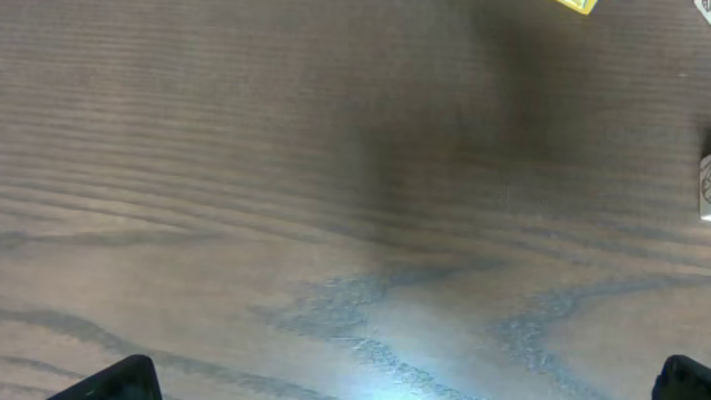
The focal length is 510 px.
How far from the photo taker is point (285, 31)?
28.2cm

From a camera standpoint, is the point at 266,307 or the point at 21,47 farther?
the point at 21,47

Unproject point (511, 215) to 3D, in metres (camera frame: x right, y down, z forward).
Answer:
(0.076, 0.008, 0.241)

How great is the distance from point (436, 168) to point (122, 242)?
172 mm

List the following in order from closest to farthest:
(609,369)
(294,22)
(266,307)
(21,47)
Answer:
1. (609,369)
2. (266,307)
3. (294,22)
4. (21,47)

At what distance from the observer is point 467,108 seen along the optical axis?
0.254 metres

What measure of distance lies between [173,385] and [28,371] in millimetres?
83

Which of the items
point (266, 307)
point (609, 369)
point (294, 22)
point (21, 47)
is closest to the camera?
point (609, 369)

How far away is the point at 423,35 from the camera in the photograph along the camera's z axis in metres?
0.265

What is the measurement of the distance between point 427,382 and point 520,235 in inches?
3.28

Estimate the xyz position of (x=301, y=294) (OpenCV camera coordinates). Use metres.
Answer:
(-0.027, 0.048, 0.257)

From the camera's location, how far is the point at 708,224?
0.222 m

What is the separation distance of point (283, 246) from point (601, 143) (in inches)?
6.55

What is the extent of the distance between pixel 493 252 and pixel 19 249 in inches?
10.14

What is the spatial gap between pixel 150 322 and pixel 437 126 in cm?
18.0

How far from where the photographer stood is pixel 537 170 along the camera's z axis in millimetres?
242

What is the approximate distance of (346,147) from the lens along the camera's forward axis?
26.4 centimetres

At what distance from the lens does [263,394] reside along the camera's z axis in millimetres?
253

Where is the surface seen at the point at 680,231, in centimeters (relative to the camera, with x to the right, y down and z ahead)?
(15.3, 1.5, 22.4)

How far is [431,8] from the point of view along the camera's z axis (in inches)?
10.51

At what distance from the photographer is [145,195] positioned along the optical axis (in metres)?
0.284

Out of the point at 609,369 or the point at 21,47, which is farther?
the point at 21,47
